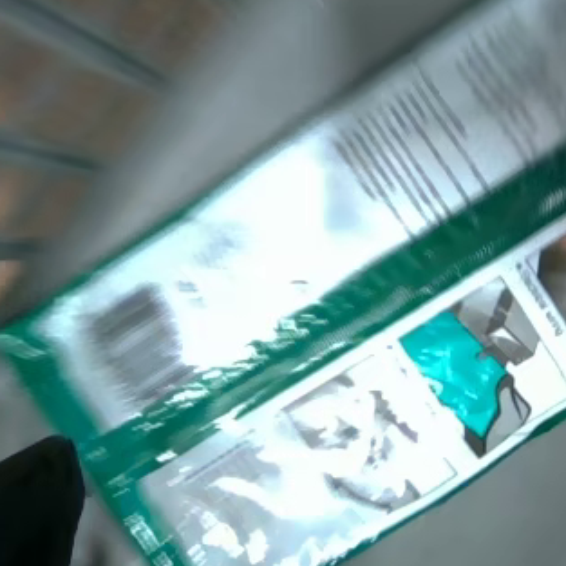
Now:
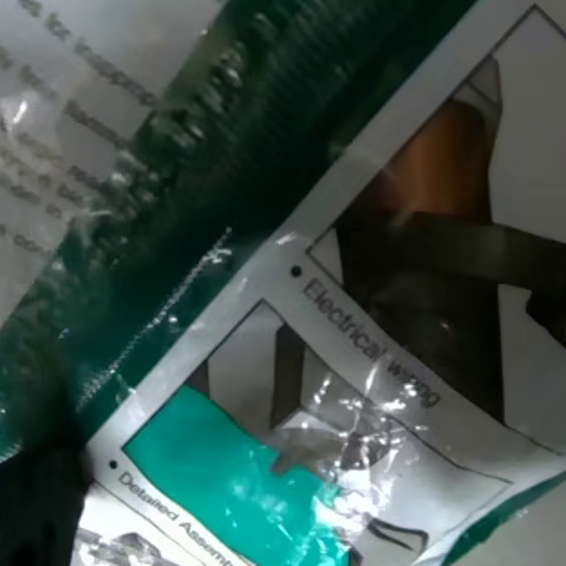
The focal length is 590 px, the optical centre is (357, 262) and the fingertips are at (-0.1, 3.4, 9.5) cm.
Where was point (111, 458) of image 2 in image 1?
[389, 344]
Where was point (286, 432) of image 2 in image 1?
[492, 337]
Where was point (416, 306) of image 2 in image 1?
[565, 288]
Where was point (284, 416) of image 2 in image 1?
[494, 329]
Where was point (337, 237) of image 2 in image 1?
[539, 254]
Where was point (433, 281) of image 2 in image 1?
out of view
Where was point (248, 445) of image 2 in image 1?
[468, 342]
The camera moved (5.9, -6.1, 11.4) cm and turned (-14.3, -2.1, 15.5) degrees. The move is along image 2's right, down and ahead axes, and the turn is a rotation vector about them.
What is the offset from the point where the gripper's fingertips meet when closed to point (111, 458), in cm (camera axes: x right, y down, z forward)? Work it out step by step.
Match in image 1: (389, 344)
Lens distortion: small
With the camera's turn undone = (389, 344) rotated by (14.3, 2.1, -15.5) degrees = (411, 183)
Disparity in x = 411 - 111 = 300 px
Pixels from centre = 411 - 357 = 54 px
Depth = (focal length * move right - pixels from centre * move ahead) / disparity = (590 * 5.9 - 54 * 11.4) / 300 = (3481 - 615.6) / 300 = 2865.4 / 300 = 9.6 cm
Right of the camera = (x - centre x) * depth / focal length = (111 - 357) * 9.6 / 590 = -4.0 cm
Down from the camera = (y - centre y) * depth / focal length = (458 - 262) * 9.6 / 590 = 3.2 cm
Offset = (right, down, depth) - fingertips = (-4.0, 3.2, 9.6) - (-0.1, 3.4, 9.5) = (-3.9, -0.2, 0.1) cm
Would closing now pinch that exact spot? maybe
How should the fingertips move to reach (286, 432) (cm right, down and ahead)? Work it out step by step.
Match in image 1: (492, 337)
Lens distortion: small
With the camera's turn undone = (492, 337) rotated by (14.3, 2.1, -15.5) degrees = (511, 148)
Disparity in y = 148 - 432 = -284 px
Pixels from centre = 148 - 262 = -114 px
Depth = (focal length * move down - pixels from centre * move ahead) / disparity = (590 * (-6.1) - (-114) * 11.4) / (-284) = (-3599 - (-1299.6)) / (-284) = -2299.4 / (-284) = 8.1 cm
Right of the camera = (x - centre x) * depth / focal length = (286 - 357) * 8.1 / 590 = -1.0 cm
Down from the camera = (y - centre y) * depth / focal length = (432 - 262) * 8.1 / 590 = 2.3 cm
Offset = (right, down, depth) - fingertips = (-1.0, 2.3, 8.1) - (-0.1, 3.4, 9.5) = (-0.9, -1.1, -1.4) cm
Would closing now pinch that exact spot? maybe
